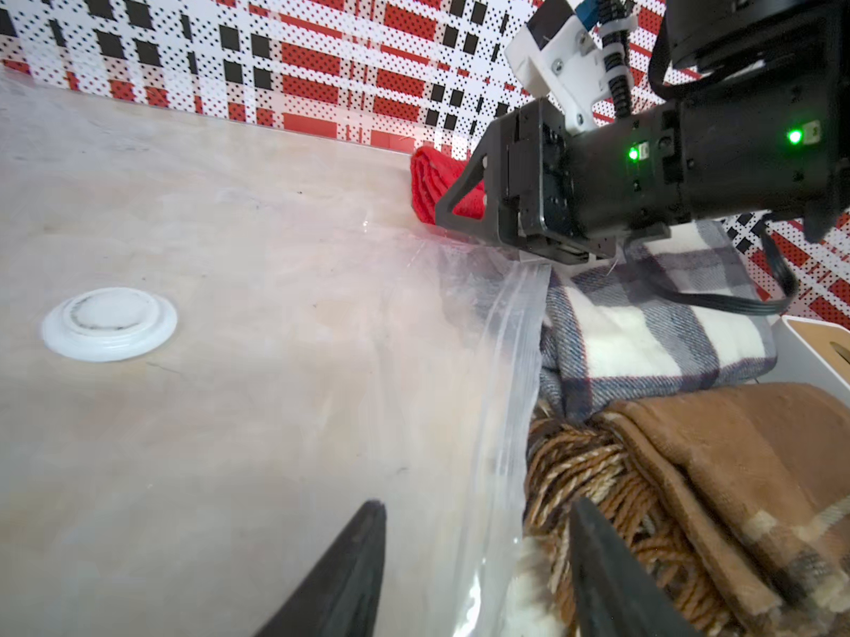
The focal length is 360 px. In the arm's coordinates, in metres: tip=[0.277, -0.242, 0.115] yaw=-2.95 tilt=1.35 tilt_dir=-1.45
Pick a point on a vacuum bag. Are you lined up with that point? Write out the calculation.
Vacuum bag: at (268, 441)
Where the gripper would land if lowered straight down: (399, 618)
Offset right in the picture ≈ -0.083 m
Offset up in the picture ≈ 0.067 m
Picture right, in the arm's axes = (cos(yaw), sin(yaw)) = (cos(-2.95), sin(-2.95)) = (-0.982, -0.190)
Picture up, in the arm's axes = (-sin(yaw), cos(yaw)) = (0.190, -0.982)
Move = offset right × picture right + offset up × picture up = -0.083 × (-0.982, -0.190) + 0.067 × (0.190, -0.982) = (0.094, -0.050) m
Goal = tip + move = (0.277, -0.242) + (0.094, -0.050) = (0.371, -0.292) m
Distance to move = √(0.094² + (-0.050)²) = 0.106 m
Lined up (within 0.02 m)? 0.106 ≥ 0.02, so no
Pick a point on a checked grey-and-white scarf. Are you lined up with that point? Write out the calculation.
Checked grey-and-white scarf: at (648, 330)
Where the gripper would land if lowered straight down: (399, 618)
Offset right in the picture ≈ 0.173 m
Offset up in the picture ≈ 0.181 m
Picture right, in the arm's axes = (cos(yaw), sin(yaw)) = (cos(-2.95), sin(-2.95)) = (-0.982, -0.190)
Picture up, in the arm's axes = (-sin(yaw), cos(yaw)) = (0.190, -0.982)
Move = offset right × picture right + offset up × picture up = 0.173 × (-0.982, -0.190) + 0.181 × (0.190, -0.982) = (-0.135, -0.211) m
Goal = tip + move = (0.277, -0.242) + (-0.135, -0.211) = (0.142, -0.453) m
Distance to move = √((-0.135)² + (-0.211)²) = 0.250 m
Lined up (within 0.02 m)? 0.250 ≥ 0.02, so no
